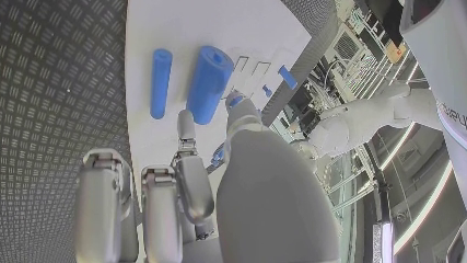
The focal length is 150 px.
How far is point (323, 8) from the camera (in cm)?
21.0
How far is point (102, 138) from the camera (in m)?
0.11
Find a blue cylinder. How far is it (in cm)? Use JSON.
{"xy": [163, 58], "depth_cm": 9.0}
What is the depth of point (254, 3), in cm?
11.9
